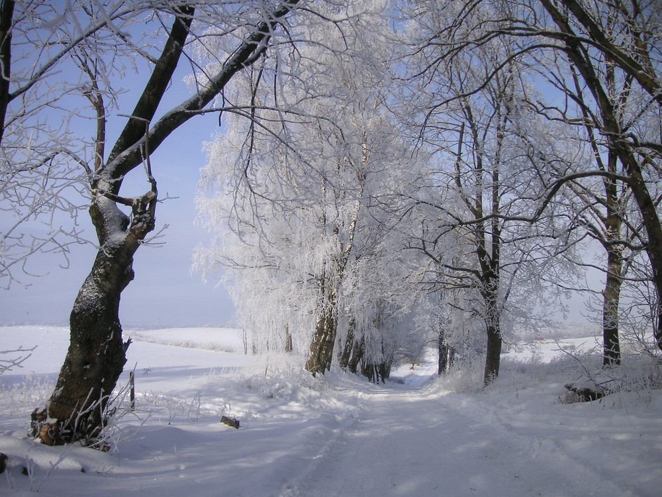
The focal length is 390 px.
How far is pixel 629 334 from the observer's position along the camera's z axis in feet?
20.6

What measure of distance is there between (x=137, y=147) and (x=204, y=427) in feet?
12.5

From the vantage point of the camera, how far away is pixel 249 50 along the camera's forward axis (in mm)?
4359

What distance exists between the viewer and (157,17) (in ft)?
11.6

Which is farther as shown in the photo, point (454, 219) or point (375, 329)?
point (375, 329)

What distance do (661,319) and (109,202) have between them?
6683 millimetres

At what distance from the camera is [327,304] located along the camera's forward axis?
11266 mm

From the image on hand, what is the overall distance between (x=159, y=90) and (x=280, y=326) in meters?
11.7

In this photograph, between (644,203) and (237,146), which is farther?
(237,146)

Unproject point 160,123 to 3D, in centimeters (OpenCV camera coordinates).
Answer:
(-182, -133, 421)

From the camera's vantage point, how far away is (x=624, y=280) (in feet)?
21.9

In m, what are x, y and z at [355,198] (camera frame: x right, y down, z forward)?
(0.32, -0.64, 5.08)

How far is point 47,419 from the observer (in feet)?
11.2

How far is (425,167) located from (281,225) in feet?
15.0

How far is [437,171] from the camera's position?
9.78m

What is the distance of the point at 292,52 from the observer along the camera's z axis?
5027mm

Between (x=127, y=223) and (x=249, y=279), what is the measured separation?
9.86 meters

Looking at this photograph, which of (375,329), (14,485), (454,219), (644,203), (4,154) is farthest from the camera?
(375,329)

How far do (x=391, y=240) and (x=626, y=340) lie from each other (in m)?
5.54

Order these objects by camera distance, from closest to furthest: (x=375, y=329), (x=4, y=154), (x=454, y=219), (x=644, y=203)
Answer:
(x=4, y=154) < (x=644, y=203) < (x=454, y=219) < (x=375, y=329)

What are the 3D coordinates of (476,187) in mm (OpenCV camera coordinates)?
(3061, -1270, 8281)

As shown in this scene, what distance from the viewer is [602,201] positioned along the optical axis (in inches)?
254

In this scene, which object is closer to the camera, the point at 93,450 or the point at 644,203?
the point at 93,450
